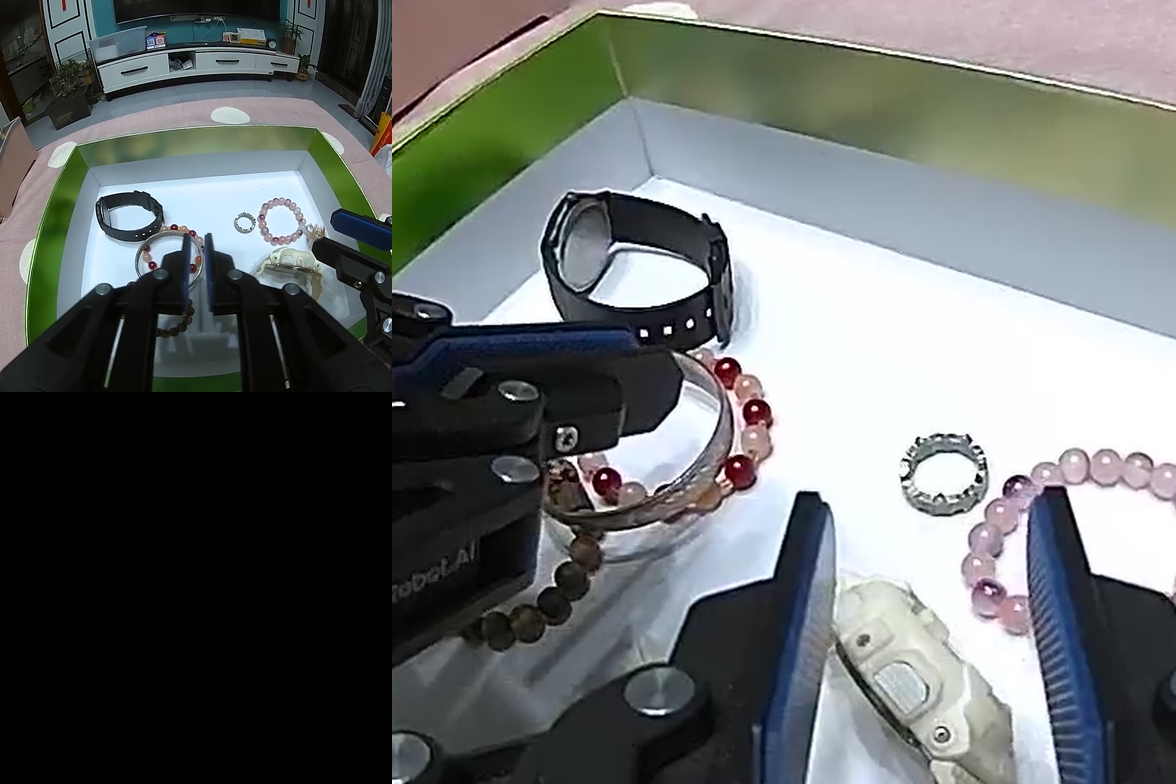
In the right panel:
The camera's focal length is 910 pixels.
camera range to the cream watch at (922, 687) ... 145 millimeters
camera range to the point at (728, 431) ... 238 millimeters
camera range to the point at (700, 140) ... 306 millimeters
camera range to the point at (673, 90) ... 296 millimeters
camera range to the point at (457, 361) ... 163 millimeters
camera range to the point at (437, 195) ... 274 millimeters
